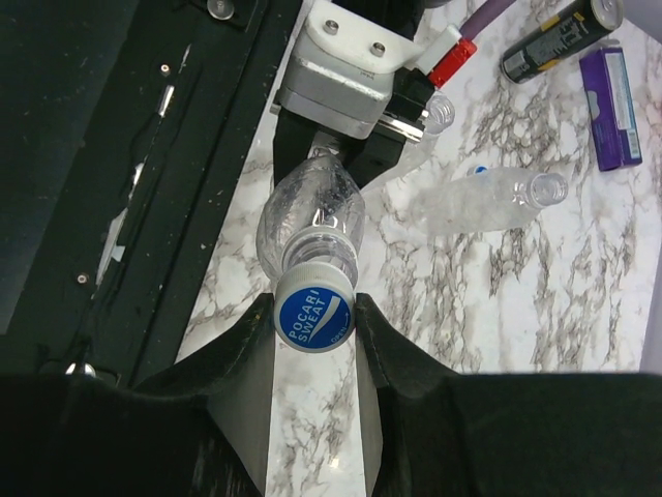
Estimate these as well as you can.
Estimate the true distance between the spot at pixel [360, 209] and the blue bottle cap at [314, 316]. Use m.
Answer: 0.079 metres
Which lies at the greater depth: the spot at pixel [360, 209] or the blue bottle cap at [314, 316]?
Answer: The more distant is the spot at pixel [360, 209].
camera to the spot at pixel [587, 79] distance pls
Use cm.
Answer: 65.3 centimetres.
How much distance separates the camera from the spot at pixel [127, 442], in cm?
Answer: Roughly 4.2 centimetres from the viewpoint.
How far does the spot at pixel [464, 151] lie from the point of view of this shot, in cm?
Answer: I'd estimate 57.5 centimetres.
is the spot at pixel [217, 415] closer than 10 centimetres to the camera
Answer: yes
